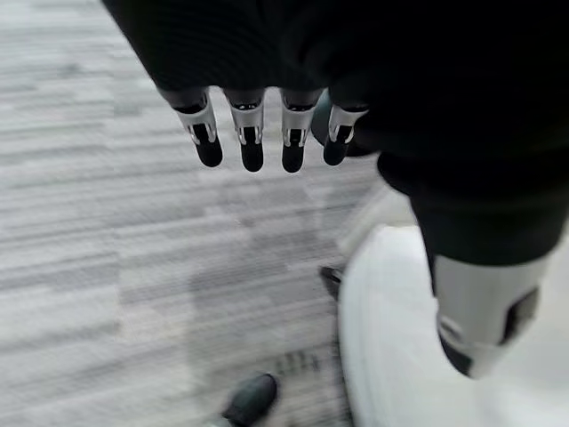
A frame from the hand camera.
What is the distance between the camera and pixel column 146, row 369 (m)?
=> It's about 0.55 m away.
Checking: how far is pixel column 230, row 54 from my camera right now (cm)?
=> Roughly 7 cm from the viewpoint.
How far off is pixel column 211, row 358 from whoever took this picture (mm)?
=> 574 mm.
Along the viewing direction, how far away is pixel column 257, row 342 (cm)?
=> About 60 cm.
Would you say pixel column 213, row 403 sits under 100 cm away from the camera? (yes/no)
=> Yes
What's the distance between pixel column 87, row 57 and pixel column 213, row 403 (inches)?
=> Around 41 in.
